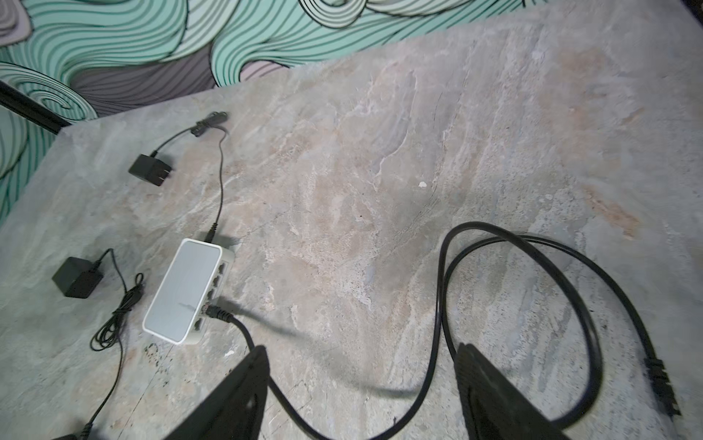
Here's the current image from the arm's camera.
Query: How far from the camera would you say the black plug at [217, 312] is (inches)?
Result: Approximately 10.8 inches
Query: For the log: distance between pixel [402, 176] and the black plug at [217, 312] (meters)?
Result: Approximately 0.256 meters
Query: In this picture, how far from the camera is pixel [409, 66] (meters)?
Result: Approximately 0.367 meters
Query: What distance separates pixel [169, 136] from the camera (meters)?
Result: Approximately 0.454 meters
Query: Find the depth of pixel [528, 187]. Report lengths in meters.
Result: Approximately 0.255 meters
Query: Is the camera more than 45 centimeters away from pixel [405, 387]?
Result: No
